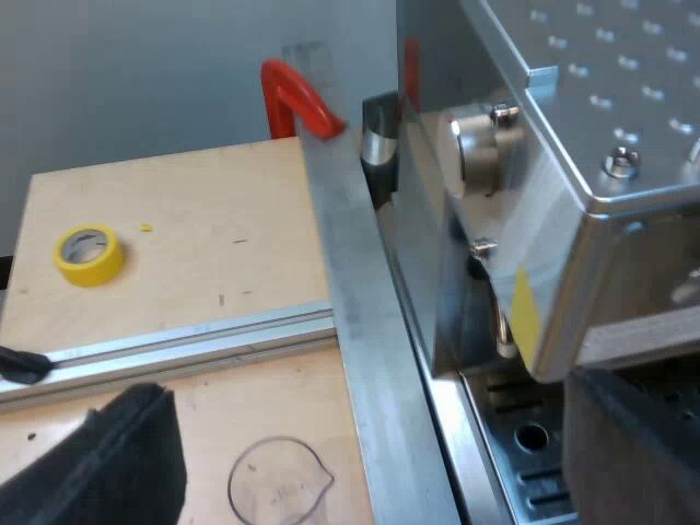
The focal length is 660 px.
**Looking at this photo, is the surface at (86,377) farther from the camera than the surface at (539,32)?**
yes

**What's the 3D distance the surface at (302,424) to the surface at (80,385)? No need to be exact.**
around 7 inches

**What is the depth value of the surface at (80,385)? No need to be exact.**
around 20 inches

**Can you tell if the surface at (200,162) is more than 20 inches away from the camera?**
yes

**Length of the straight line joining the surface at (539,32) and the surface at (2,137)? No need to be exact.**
around 31 inches

